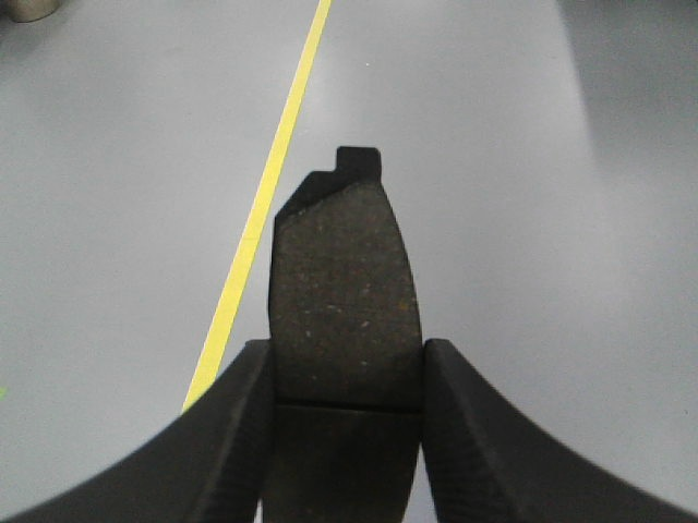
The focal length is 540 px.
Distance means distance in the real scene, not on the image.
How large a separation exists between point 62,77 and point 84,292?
3.810ft

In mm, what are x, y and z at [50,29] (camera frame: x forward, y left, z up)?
(2426, 1327, 970)

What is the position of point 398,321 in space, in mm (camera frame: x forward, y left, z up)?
(121, -12, -17)

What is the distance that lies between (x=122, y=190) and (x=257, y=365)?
1.707 meters

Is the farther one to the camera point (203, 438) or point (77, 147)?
point (77, 147)

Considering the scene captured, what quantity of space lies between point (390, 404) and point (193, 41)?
7.797ft

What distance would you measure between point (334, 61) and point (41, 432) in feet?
5.023

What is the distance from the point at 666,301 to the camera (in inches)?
48.98

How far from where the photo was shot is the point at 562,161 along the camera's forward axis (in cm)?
157.9

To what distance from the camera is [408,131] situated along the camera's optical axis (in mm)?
1731

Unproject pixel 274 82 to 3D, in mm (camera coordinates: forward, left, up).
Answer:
(1981, 269, 602)

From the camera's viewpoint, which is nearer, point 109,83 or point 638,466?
point 638,466

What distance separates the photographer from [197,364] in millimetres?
1236

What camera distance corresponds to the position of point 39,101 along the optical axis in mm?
2044

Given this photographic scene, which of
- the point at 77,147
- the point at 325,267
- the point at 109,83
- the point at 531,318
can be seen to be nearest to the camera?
the point at 325,267

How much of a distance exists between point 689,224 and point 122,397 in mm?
1438

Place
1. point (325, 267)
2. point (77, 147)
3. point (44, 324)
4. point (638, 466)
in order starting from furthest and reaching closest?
point (77, 147) → point (44, 324) → point (638, 466) → point (325, 267)

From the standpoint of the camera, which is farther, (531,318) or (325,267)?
(531,318)

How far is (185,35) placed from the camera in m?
2.279

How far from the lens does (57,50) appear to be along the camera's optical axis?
7.516 feet

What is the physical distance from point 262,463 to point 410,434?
33 mm

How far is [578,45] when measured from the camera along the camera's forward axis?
1977 millimetres

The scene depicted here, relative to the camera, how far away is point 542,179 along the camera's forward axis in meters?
1.538
